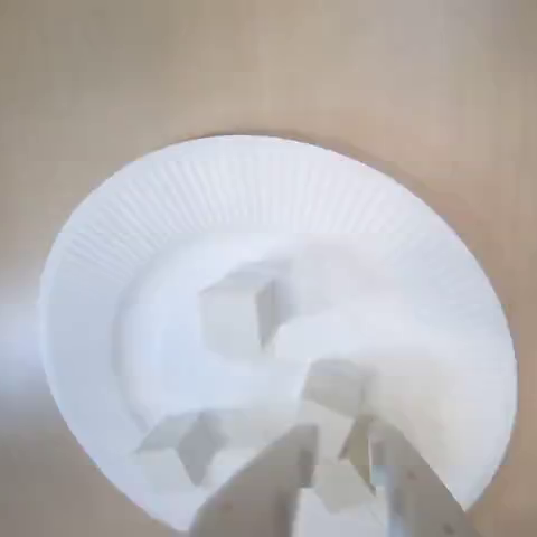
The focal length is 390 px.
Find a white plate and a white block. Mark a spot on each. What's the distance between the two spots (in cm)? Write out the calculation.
White plate: at (410, 307), depth ≈ 14.4 cm
White block: at (238, 308), depth ≈ 13.6 cm
Gap across the image ≈ 6.3 cm
Depth gap = 14.4 - 13.6 = 0.8 cm
Total distance = sqrt(gap across the image^2 + depth gap^2) = sqrt(6.3^2 + 0.8^2) = 6.4 cm
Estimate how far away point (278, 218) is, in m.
0.143
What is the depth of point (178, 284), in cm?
16.5
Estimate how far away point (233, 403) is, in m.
0.177
